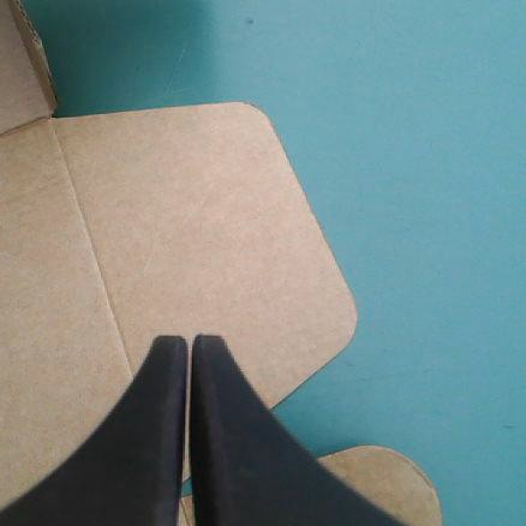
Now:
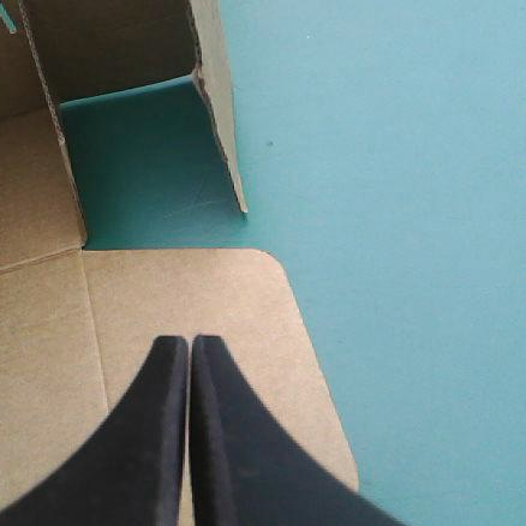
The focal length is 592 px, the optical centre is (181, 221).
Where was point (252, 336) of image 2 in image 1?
[241, 189]
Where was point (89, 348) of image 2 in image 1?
[73, 217]
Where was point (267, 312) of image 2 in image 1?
[255, 164]
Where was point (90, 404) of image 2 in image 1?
[81, 271]
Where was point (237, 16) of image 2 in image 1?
out of view
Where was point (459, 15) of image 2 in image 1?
out of view
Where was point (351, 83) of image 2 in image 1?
out of view
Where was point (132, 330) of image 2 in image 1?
[116, 195]
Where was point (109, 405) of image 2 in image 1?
[101, 270]
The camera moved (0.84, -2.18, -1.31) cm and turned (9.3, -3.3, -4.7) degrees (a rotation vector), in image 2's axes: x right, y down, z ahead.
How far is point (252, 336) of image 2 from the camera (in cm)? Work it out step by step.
Match in image 1: (241, 189)
Lens distortion: small
Corrected for the turn = (241, 189) rotated by (-9.3, 3.3, 4.7) degrees = (275, 292)
Disparity in y = 292 - 336 = -44 px
Pixels from centre = 292 - 221 = 71 px
Depth = (focal length * move down - pixels from centre * move ahead) / disparity = (592 * (-2.18) - 71 * (-1.31)) / (-44) = (-1290.56 - (-93.01)) / (-44) = -1197.55 / (-44) = 27.2 cm
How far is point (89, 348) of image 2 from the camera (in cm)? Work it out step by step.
Match in image 1: (73, 217)
Lens distortion: small
Corrected for the turn = (73, 217) rotated by (-9.3, 3.3, 4.7) degrees = (104, 306)
Disparity in y = 306 - 348 = -42 px
Pixels from centre = 306 - 221 = 85 px
Depth = (focal length * move down - pixels from centre * move ahead) / disparity = (592 * (-2.18) - 85 * (-1.31)) / (-42) = (-1290.56 - (-111.35)) / (-42) = -1179.21 / (-42) = 28.1 cm
